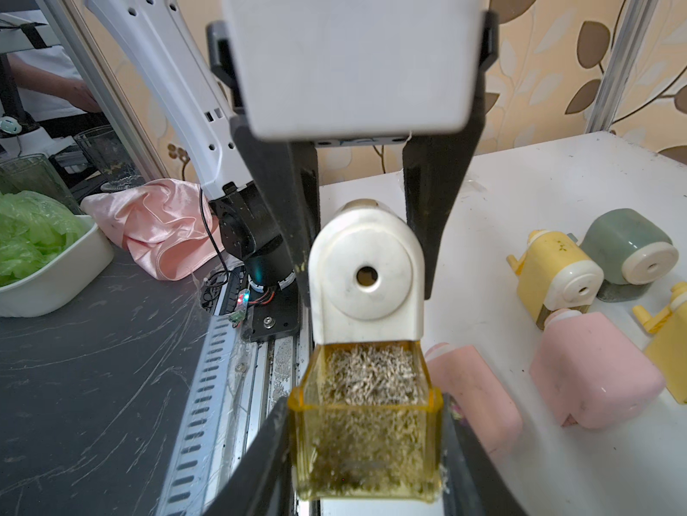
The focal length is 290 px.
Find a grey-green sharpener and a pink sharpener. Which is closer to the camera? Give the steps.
Grey-green sharpener: pixel (626, 242), depth ≈ 30.1 cm
Pink sharpener: pixel (597, 380), depth ≈ 20.8 cm
Depths: 20.8 < 30.1
Answer: pink sharpener
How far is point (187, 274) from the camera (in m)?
0.453
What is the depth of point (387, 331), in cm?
9.7
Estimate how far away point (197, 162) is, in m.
0.296
